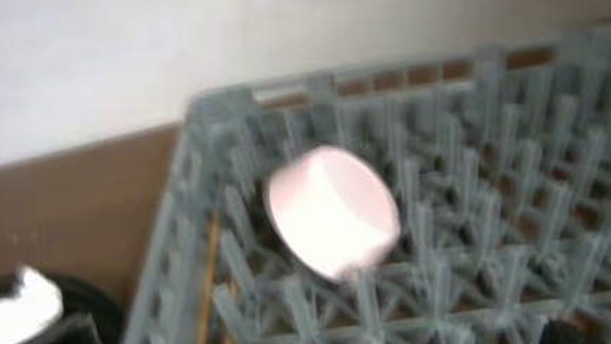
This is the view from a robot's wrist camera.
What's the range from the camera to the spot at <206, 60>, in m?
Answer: 0.642 metres
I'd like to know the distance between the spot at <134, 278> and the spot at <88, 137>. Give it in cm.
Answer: 29.7 centimetres
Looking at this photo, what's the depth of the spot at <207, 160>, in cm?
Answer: 51.9 centimetres
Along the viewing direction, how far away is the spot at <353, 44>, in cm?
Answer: 66.4 centimetres
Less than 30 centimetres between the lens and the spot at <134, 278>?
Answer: no
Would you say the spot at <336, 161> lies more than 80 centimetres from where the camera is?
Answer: no
